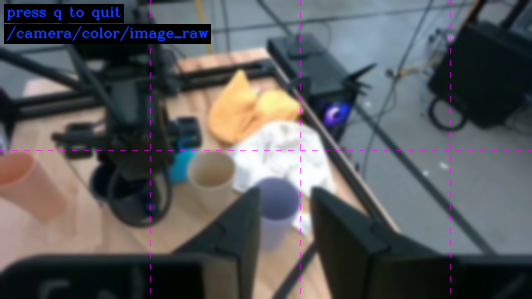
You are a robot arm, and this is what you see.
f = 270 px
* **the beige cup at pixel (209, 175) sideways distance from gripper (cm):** left by 11.0
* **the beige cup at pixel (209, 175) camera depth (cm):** 49.9
